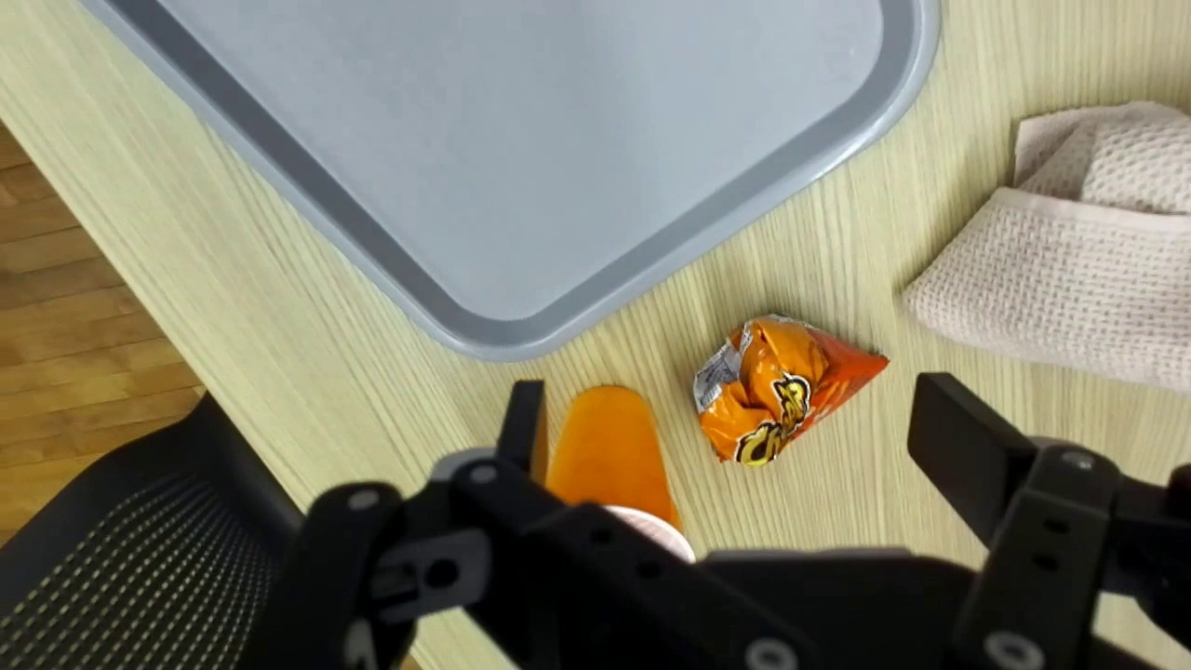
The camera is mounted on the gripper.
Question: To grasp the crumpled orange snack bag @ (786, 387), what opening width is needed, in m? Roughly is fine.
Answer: I'd put it at 0.09 m.

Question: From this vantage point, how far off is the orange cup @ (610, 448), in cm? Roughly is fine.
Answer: Roughly 37 cm from the viewpoint.

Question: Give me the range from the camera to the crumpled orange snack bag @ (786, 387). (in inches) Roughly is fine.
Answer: Its depth is about 14 in.

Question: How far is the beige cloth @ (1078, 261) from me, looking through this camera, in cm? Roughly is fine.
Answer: It's about 30 cm away.

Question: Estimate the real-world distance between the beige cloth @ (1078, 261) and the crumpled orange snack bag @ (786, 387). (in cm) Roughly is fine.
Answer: Around 14 cm, point to point.

